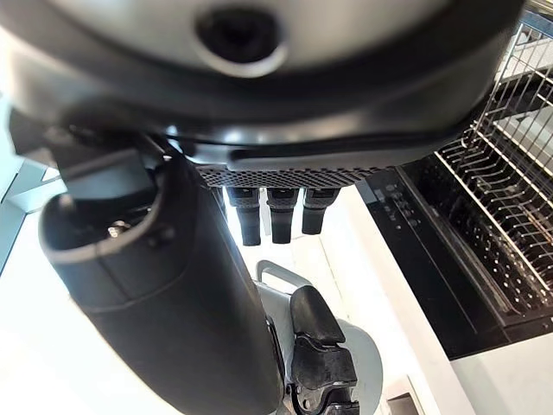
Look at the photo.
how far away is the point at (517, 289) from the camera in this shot The point at (517, 289) lies at roughly 14.7in from the camera.
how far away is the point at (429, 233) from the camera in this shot The point at (429, 233) lies at roughly 16.7in from the camera.
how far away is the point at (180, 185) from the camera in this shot The point at (180, 185) lies at roughly 2.3in from the camera.
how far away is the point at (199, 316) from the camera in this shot The point at (199, 316) lies at roughly 2.5in from the camera.
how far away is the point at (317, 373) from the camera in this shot The point at (317, 373) lies at roughly 5.4in from the camera.
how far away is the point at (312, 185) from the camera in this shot The point at (312, 185) lies at roughly 3.9in from the camera.
